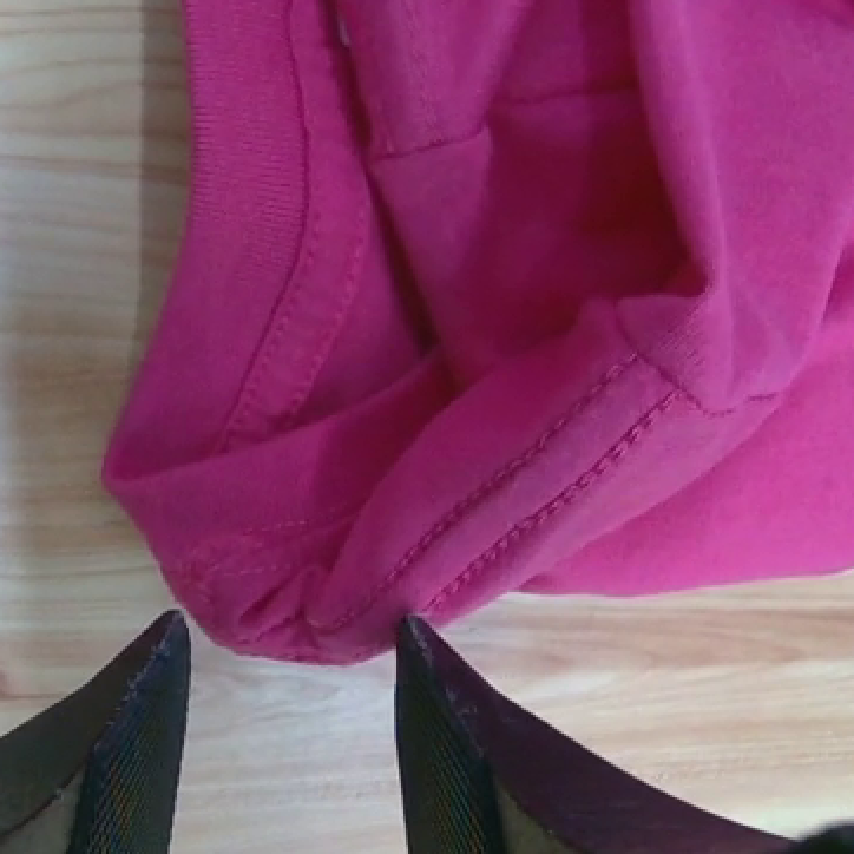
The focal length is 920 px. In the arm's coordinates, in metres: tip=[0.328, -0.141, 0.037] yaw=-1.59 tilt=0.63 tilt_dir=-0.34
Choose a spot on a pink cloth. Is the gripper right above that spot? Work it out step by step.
Pink cloth: pixel (607, 267)
Going straight down, the gripper lands at: (289, 647)
Gap right in the image ≈ 0.050 m
Gap up in the image ≈ 0.059 m
Image right, in the arm's axes = (cos(yaw), sin(yaw)) = (cos(-1.59), sin(-1.59)) = (-0.019, -1.000)
Image up, in the arm's axes = (-sin(yaw), cos(yaw)) = (1.000, -0.019)
Move = gap right * image right + gap up * image up = 0.050 * (-0.019, -1.000) + 0.059 * (1.000, -0.019) = (0.058, -0.051) m
Target = tip + move = (0.328, -0.141) + (0.058, -0.051) = (0.386, -0.192) m
Length of the move = sqrt(0.058^2 + (-0.051)^2) = 0.077 m
Lined up (within 0.02 m)? 0.077 >= 0.02, so no
